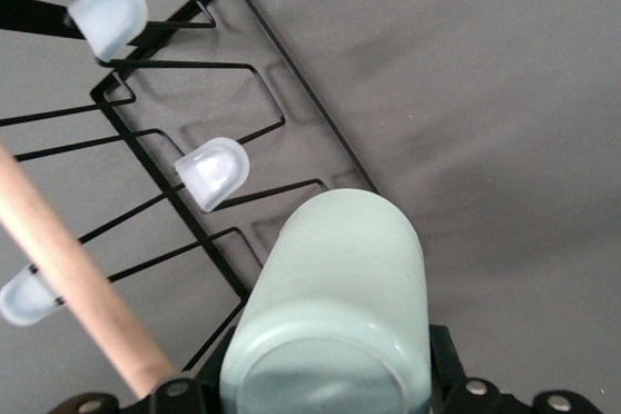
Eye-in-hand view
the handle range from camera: 5.6 inches.
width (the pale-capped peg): 1.0 inches.
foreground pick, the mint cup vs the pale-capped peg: The mint cup.
